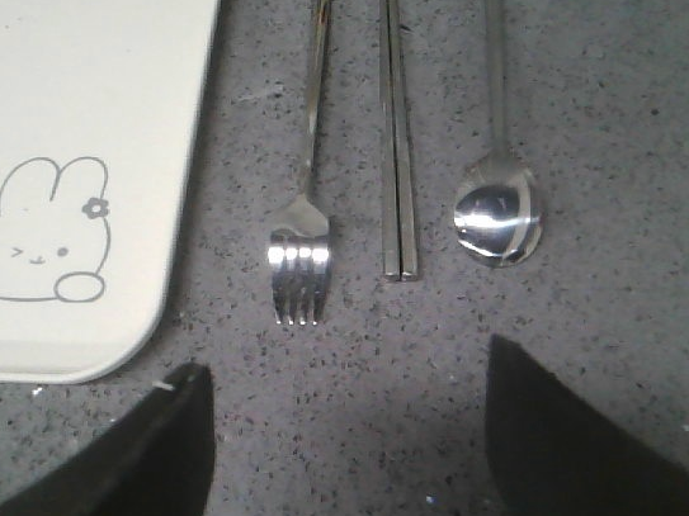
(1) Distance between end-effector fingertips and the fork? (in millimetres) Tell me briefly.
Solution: 147 mm.
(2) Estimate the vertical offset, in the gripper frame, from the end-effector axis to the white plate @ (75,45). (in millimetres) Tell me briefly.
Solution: Go 48 mm up.
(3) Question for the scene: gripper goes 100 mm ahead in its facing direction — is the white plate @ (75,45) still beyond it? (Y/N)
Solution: Y
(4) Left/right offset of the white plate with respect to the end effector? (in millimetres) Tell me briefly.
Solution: Maybe 141 mm left.
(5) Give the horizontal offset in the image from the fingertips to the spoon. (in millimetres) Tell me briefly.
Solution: About 64 mm right.
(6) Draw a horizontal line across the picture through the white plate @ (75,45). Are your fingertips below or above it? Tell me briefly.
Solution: In the picture, the fingertips are below the white plate @ (75,45).
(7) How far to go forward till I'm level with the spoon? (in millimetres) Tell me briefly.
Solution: 157 mm or so.
